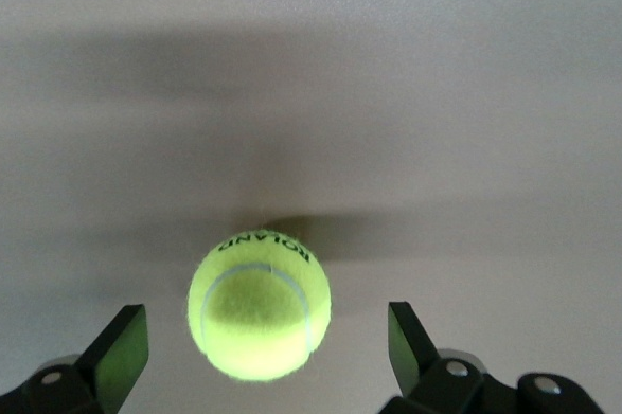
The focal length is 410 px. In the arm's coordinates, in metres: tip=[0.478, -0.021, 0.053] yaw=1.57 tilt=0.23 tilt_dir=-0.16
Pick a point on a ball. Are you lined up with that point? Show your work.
Ball: at (259, 303)
Where the gripper would land: (268, 303)
Error right in the picture: about -0.004 m
Error up in the picture: about 0.000 m
Picture right, in the arm's axes = (cos(yaw), sin(yaw)) = (cos(1.57), sin(1.57)) = (0.001, 1.000)
Picture up, in the arm's axes = (-sin(yaw), cos(yaw)) = (-1.000, 0.001)
Move = error right * picture right + error up * picture up = -0.004 * (0.001, 1.000) + 0.000 * (-1.000, 0.001) = (0.000, -0.004) m
Goal = tip + move = (0.478, -0.021) + (0.000, -0.004) = (0.478, -0.025) m
Length of the move = sqrt(0.000^2 + (-0.004)^2) = 0.004 m
Lined up (within 0.02 m)? 0.004 < 0.02, so yes
